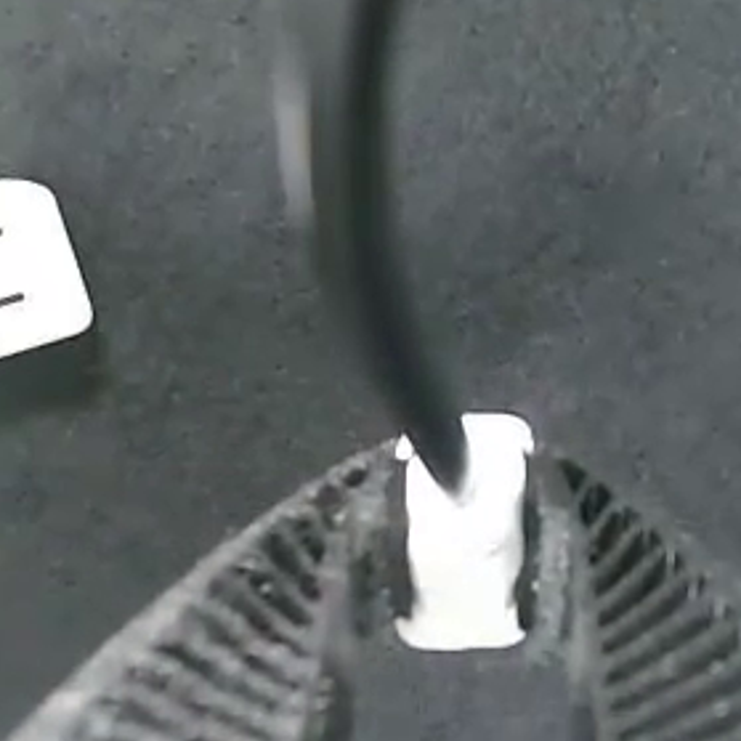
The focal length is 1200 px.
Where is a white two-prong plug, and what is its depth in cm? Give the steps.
Location: (463, 593)
Endpoints: (407, 531), (521, 531)
Size in pixels = 521 - 407 = 114 px
Real size ~ 1.2 cm
Distance = focal length * real size / size in pixels = 1200 * 1.2 / 114 = 12.6 cm
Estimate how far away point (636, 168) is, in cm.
23.9
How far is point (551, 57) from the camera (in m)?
0.240
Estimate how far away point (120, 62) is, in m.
0.235
